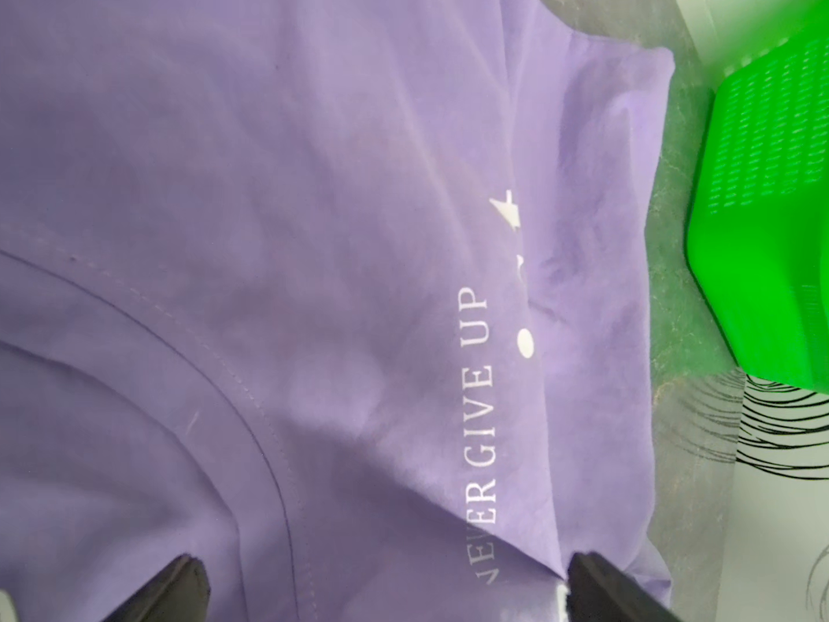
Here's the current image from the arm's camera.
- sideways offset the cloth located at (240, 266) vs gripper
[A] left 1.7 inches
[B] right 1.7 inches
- A
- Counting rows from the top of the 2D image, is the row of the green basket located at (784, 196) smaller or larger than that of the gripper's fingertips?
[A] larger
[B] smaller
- B
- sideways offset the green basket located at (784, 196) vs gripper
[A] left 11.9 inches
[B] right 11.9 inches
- B
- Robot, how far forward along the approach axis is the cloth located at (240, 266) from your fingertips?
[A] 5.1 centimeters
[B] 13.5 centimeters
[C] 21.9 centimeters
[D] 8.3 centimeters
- A
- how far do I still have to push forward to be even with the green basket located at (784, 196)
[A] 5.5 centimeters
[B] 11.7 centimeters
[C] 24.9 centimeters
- C
